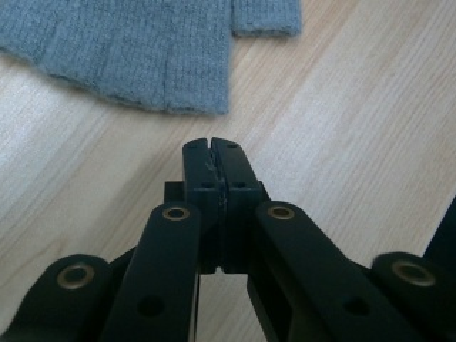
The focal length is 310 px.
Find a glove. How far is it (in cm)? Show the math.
Pixel: (140, 50)
Edges: (19, 57), (228, 57)
Size in pixels = 228 - 19 = 209 px
Actual size ≈ 8.0 cm
Distance = focal length × actual size / size in pixels = 310 × 8.0 / 209 = 11.9 cm
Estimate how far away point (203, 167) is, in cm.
9.0
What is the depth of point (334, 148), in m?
0.13
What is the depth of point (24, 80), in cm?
11.7
